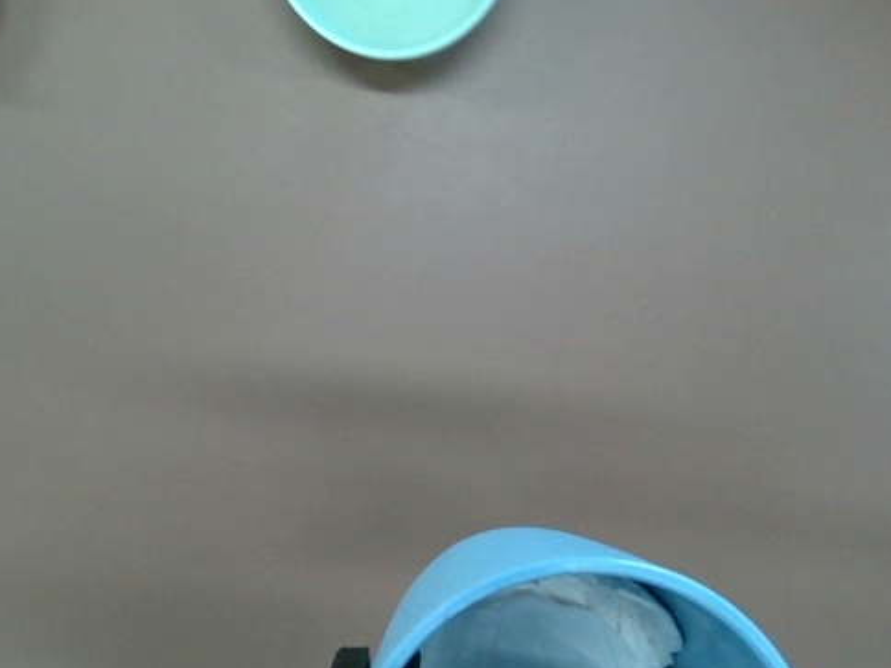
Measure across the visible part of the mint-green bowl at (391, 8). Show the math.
Actual span ≈ 10.3 cm
Edges: (299, 16), (486, 16)
Span in the image = 486 - 299 = 187 px
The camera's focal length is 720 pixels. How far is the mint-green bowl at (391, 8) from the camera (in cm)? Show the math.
Depth = focal length * actual span / span in the image = 720 * 10.3 / 187 = 39.7 cm
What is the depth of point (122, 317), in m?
0.47
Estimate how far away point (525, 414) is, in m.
0.50
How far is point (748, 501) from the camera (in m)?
0.52
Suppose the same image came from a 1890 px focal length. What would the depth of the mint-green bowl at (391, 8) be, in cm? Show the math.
Depth = focal length * actual span / span in the image = 1890 * 10.3 / 187 = 104.1 cm
